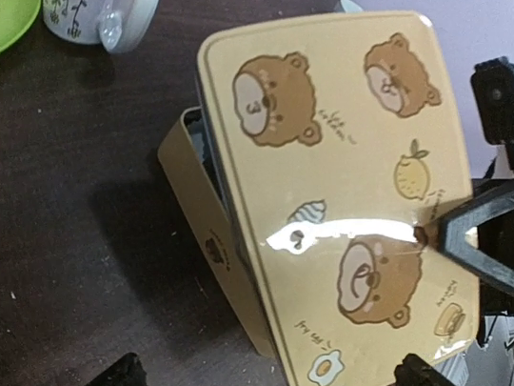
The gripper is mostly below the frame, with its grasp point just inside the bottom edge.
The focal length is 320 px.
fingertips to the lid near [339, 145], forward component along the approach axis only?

I'd say 7 cm.

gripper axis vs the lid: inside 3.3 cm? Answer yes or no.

no

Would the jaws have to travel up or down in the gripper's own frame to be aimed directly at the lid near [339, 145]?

It's up.

